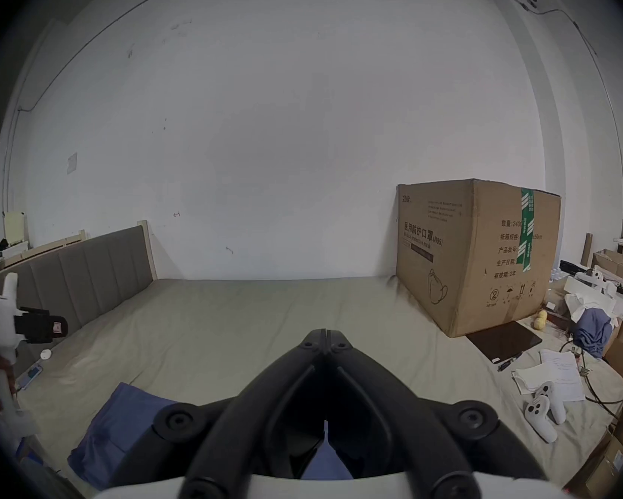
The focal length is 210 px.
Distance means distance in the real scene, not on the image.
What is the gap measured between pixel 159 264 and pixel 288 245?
2.944ft

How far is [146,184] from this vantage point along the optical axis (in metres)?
1.059

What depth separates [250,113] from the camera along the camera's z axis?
95.9 cm

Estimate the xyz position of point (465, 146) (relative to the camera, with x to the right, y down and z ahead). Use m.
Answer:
(0.907, -0.608, 0.943)

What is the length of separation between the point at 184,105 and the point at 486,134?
1891 millimetres

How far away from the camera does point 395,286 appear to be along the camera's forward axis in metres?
0.992

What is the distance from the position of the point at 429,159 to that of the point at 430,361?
100.9 centimetres

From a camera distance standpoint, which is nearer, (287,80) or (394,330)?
(394,330)

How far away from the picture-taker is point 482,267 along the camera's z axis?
492 millimetres

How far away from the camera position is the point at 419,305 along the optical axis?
2.580 ft

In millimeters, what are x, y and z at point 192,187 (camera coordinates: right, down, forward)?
(-681, -346, 1065)

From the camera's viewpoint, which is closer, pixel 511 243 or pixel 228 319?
pixel 511 243

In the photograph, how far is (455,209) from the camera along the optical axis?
1.779ft

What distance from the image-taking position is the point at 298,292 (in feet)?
3.216

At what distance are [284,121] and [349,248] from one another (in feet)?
2.492

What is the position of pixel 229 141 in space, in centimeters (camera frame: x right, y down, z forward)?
(-44.9, -57.5, 100.0)

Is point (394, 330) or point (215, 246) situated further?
point (215, 246)

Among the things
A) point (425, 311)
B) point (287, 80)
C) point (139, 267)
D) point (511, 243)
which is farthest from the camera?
point (139, 267)

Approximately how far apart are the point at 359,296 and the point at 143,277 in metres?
1.259

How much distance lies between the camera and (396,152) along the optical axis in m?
0.986

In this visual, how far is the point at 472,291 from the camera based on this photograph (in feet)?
1.685

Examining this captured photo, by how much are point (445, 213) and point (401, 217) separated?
42.8cm

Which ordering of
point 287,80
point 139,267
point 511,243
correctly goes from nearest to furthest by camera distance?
1. point 511,243
2. point 287,80
3. point 139,267
